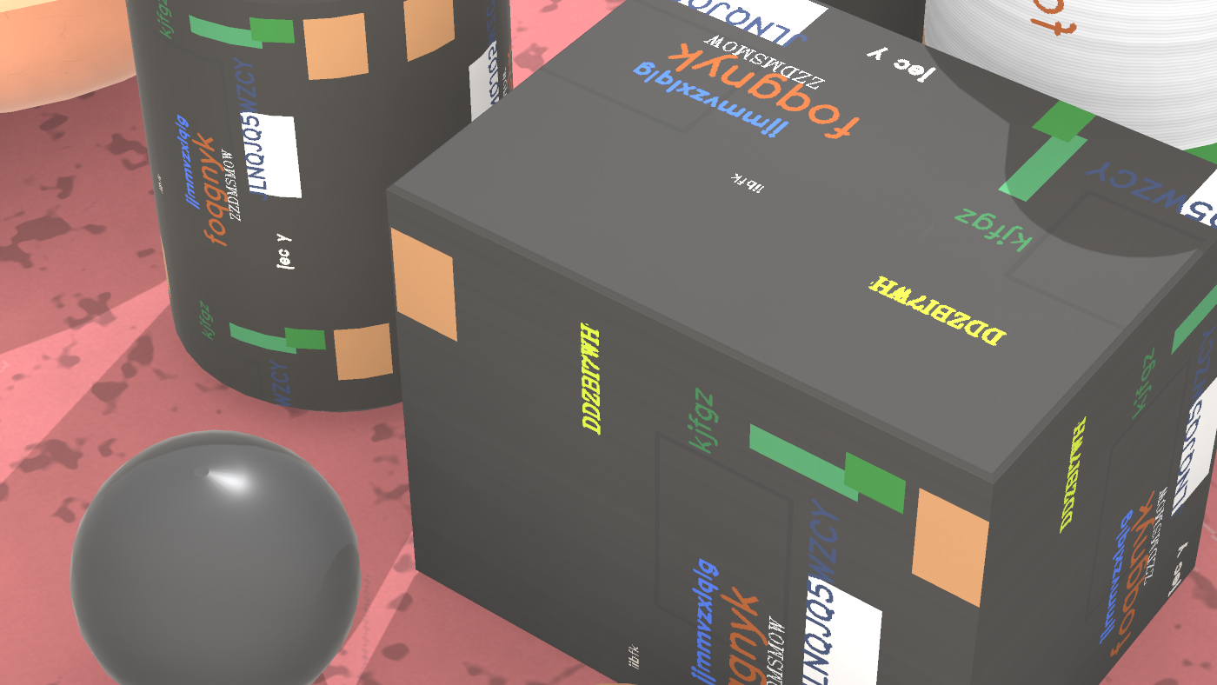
**What depth would a depth sensor at the camera report for pixel (280, 341)? Answer in m. Round it. Leave out the unit.**
0.46

**Find the depth of the ball near (215, 566). Answer in m. Round it. Leave out the unit.**
0.40

**Which sits in front relative to the camera, pixel (1204, 475) or pixel (25, 147)?**
pixel (1204, 475)

